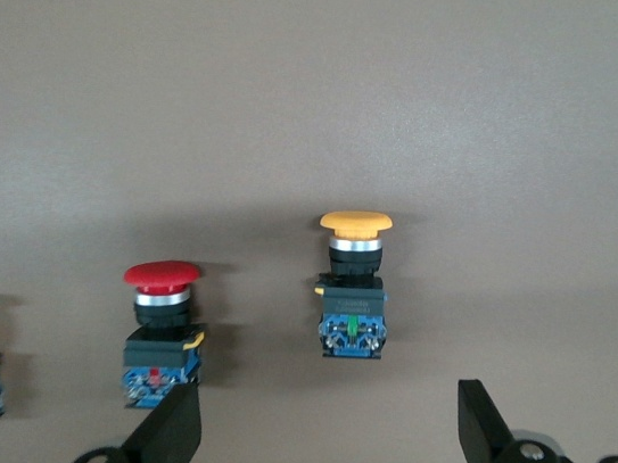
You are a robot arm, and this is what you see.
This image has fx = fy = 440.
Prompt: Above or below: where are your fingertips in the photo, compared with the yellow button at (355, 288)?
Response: below

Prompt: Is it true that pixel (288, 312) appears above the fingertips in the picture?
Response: yes

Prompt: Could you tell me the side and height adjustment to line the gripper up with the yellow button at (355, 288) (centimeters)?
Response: right by 1.0, up by 1.9

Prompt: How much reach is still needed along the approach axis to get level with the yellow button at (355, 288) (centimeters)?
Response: 7.7

